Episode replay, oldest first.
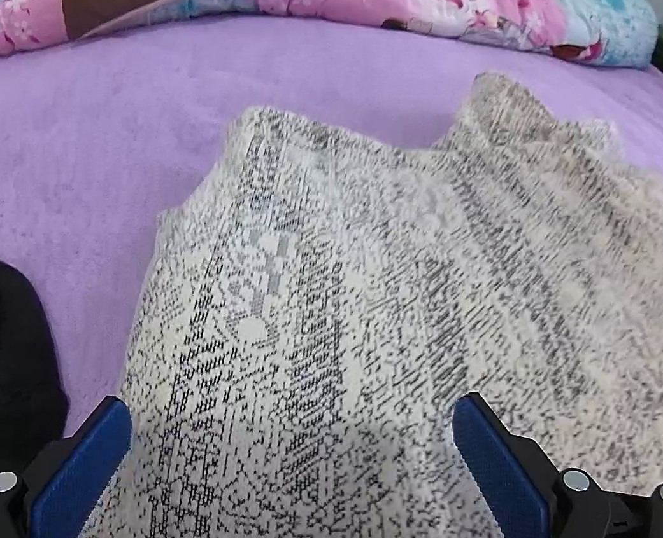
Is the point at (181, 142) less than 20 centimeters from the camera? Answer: No
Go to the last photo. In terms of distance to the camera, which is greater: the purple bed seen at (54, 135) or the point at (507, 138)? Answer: The purple bed seen at (54, 135)
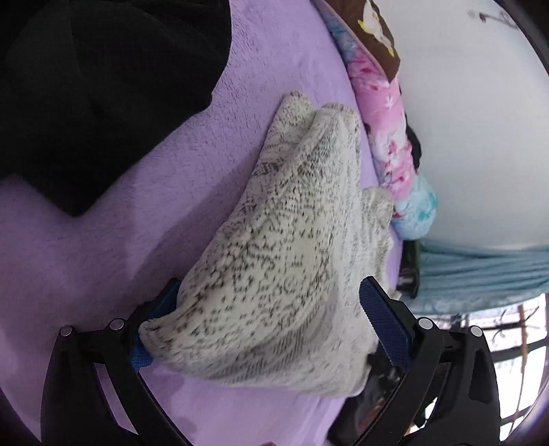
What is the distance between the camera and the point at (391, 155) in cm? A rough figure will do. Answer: 69 centimeters
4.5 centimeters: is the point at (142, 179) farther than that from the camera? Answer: Yes
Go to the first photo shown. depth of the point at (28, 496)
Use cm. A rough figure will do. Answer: 5 centimeters
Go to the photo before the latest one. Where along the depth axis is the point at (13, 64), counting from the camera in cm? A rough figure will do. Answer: 48 centimeters
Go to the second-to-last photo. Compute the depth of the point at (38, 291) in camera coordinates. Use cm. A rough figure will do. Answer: 20 centimeters
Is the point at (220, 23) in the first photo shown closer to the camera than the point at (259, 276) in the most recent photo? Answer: No
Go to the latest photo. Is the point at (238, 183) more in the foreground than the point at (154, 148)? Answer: No
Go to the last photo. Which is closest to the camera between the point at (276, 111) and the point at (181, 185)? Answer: The point at (181, 185)
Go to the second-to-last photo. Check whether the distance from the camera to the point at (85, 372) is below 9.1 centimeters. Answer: No
